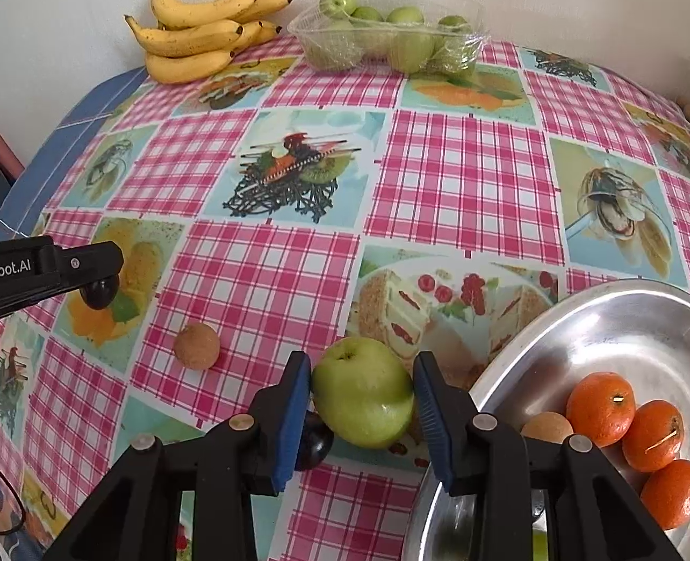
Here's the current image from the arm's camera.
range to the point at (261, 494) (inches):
2.6
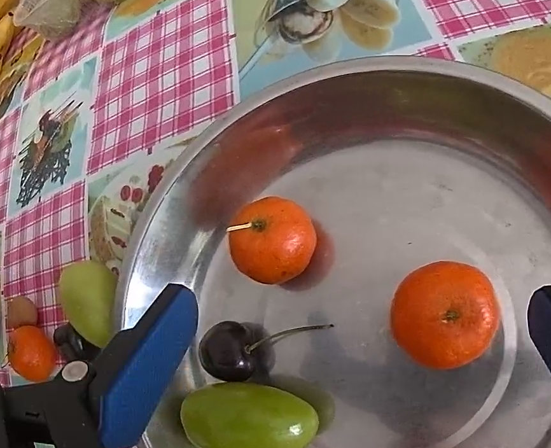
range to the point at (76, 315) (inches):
7.2
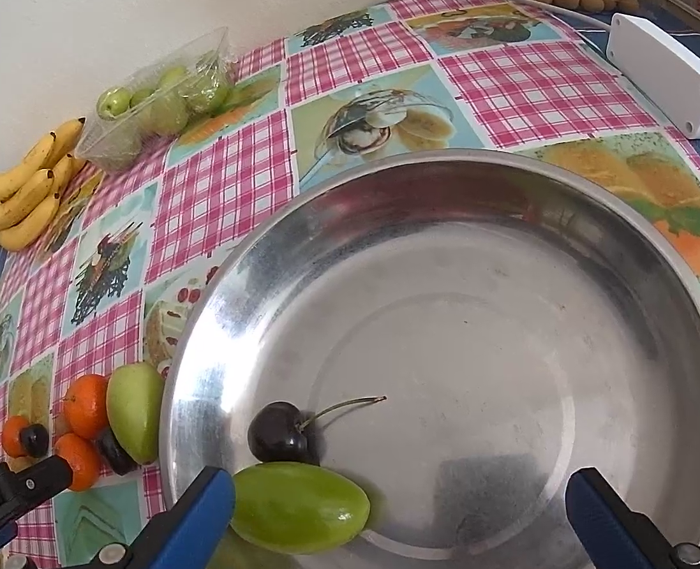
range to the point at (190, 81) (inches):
11.9
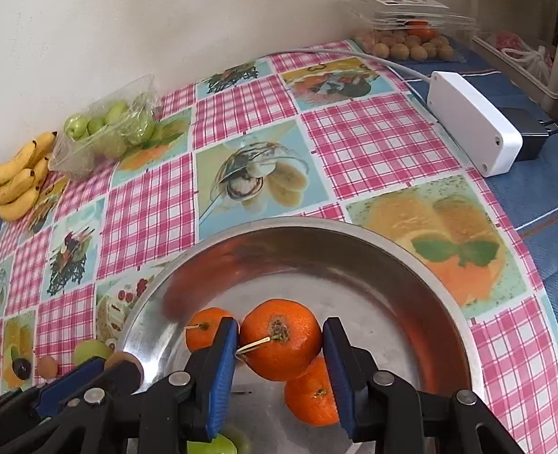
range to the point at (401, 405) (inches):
2.4
